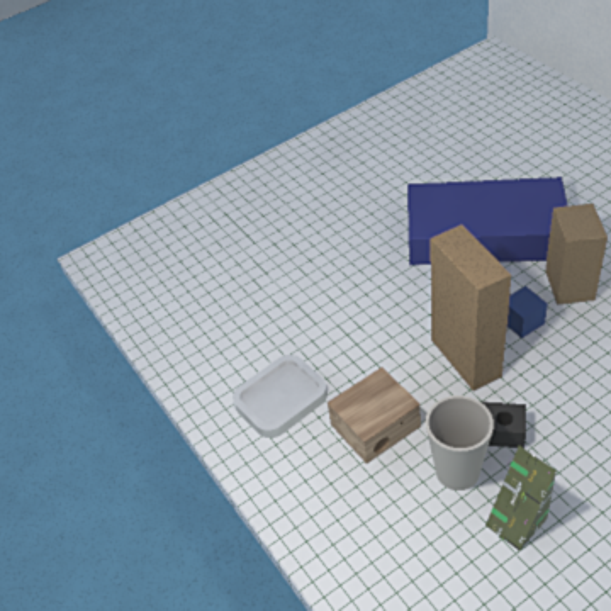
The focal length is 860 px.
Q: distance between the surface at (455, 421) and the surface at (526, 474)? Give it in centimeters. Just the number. 9.7
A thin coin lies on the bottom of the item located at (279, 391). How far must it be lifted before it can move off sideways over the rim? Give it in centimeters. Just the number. 0.8
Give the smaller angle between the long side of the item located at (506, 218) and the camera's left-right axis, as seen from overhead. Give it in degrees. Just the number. 4
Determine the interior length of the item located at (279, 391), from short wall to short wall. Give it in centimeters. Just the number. 8.0
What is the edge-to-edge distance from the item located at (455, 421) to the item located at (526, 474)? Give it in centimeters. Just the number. 2.8
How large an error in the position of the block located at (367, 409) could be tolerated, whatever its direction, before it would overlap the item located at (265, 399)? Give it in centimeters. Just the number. 2.9
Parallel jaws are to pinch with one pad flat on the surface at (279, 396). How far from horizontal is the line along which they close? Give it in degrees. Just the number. 90
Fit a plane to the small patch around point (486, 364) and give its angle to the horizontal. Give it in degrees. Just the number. 90
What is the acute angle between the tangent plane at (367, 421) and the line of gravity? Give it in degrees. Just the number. 90
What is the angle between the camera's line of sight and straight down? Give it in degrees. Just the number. 43
